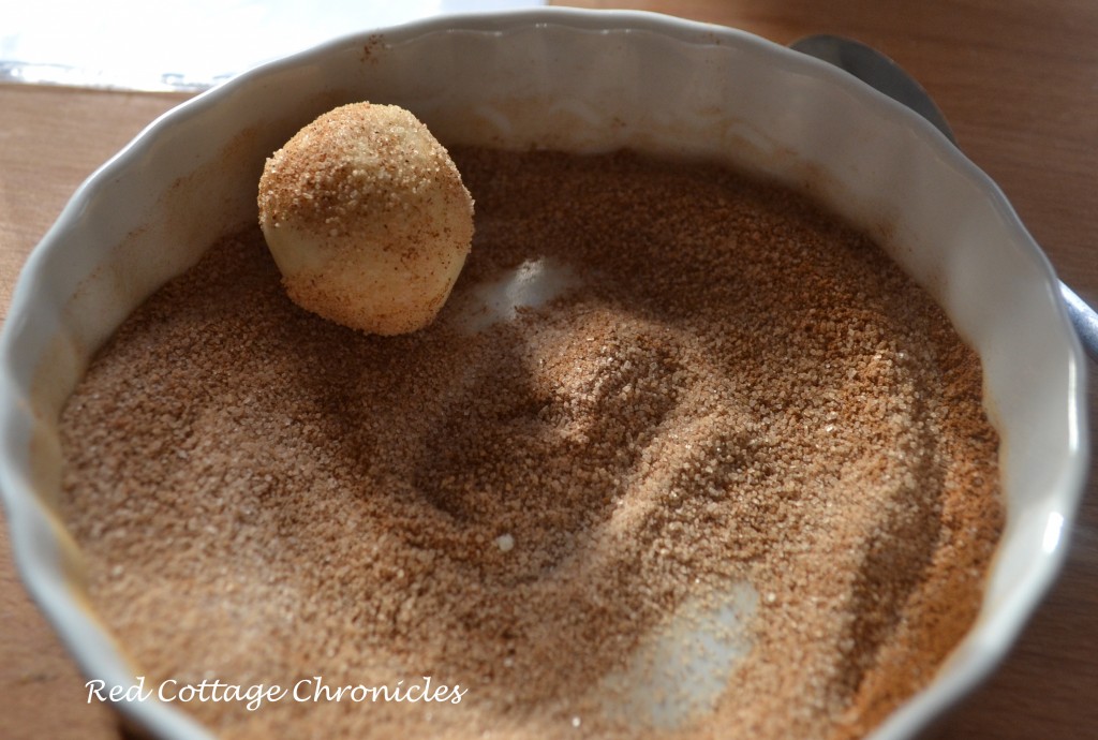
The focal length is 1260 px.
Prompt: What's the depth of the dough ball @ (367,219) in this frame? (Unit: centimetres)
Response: Close to 18.6 cm.

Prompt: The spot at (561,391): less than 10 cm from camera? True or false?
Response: False

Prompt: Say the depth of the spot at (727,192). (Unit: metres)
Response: I'd say 0.212 m.

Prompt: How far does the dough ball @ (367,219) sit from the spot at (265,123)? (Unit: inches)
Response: 1.2 in or so.

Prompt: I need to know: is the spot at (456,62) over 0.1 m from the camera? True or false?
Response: True

